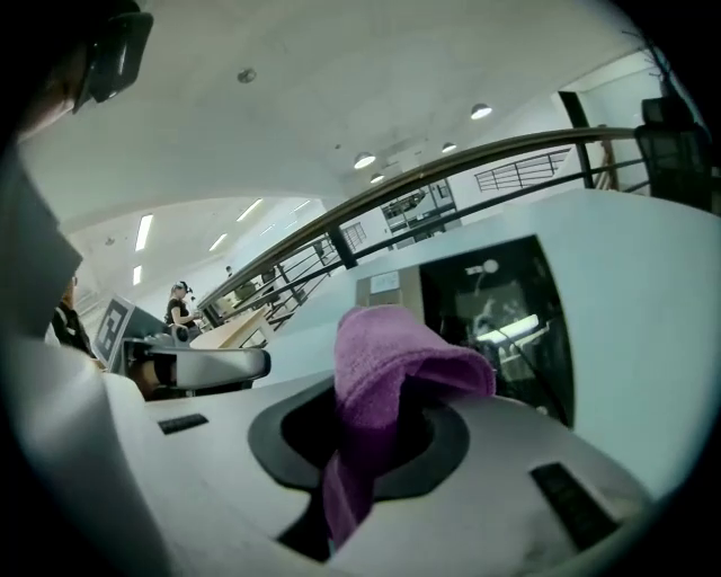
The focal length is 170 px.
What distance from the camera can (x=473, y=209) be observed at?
0.600m

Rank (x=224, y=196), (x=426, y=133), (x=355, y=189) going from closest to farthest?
(x=224, y=196)
(x=426, y=133)
(x=355, y=189)

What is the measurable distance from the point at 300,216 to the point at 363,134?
9.164ft

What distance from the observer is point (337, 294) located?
1.617 feet

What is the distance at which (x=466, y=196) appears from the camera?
501.9 cm

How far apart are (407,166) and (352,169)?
1.752m

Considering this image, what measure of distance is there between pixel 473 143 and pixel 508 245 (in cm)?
647.8

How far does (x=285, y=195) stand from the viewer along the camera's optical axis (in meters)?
2.876

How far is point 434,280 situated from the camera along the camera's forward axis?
12.4 cm

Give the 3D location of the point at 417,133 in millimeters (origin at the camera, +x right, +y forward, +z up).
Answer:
(1560, 3727, 4196)

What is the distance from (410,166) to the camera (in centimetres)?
460.1

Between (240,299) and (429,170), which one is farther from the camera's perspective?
(240,299)

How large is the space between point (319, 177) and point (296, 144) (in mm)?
1067

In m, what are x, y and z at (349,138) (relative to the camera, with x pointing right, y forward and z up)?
(-0.268, 3.150, 3.277)

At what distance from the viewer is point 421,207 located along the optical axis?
6023 millimetres

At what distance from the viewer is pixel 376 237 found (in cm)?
620.1

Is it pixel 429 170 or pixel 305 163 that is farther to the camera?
pixel 305 163

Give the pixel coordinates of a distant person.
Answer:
(181, 303)

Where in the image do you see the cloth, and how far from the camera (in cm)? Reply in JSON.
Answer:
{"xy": [394, 354], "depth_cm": 7.1}
